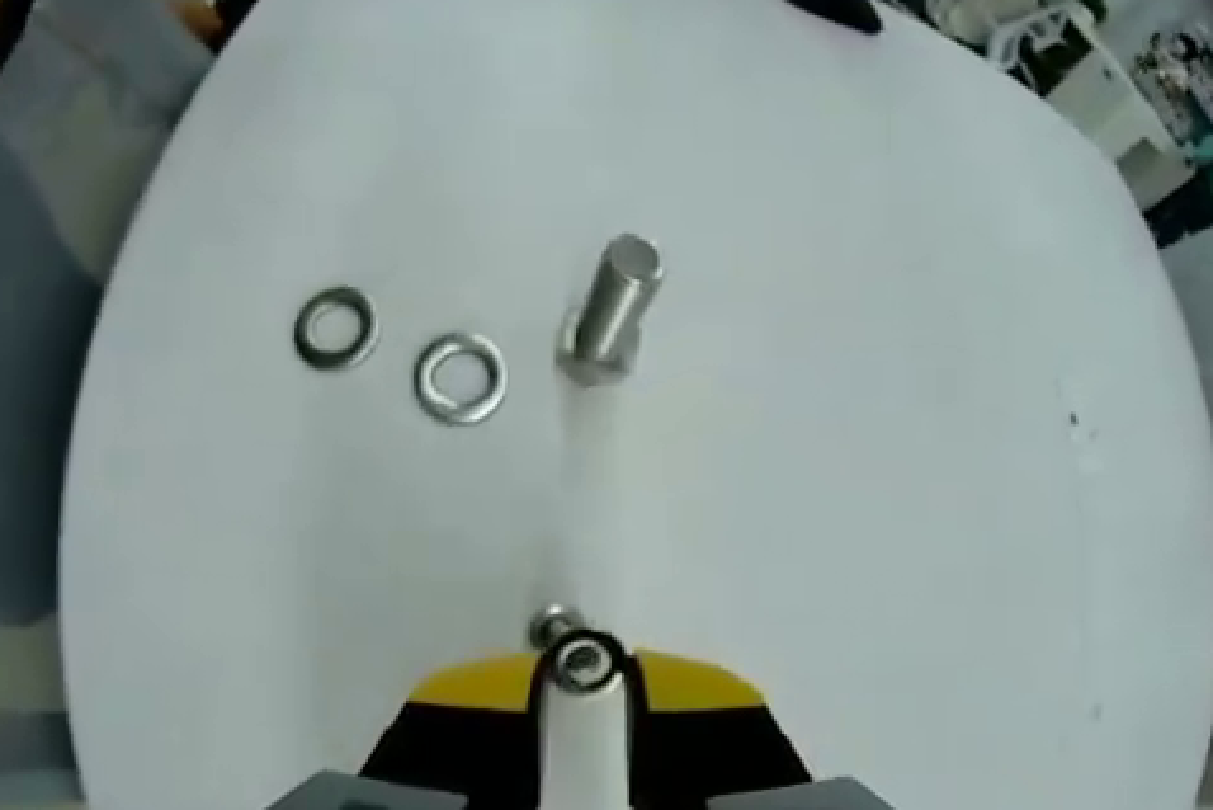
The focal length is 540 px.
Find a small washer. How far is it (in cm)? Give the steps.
Location: (452, 410)
Endpoints: (417, 378), (506, 378)
Apparent size = 506 - 417 = 89 px
Real size ≈ 3.4 cm
Distance = focal length · real size / apparent size = 540 · 3.4 / 89 = 20.6 cm
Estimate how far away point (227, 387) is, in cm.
18.5
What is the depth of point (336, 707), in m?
0.16
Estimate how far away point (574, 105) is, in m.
0.25
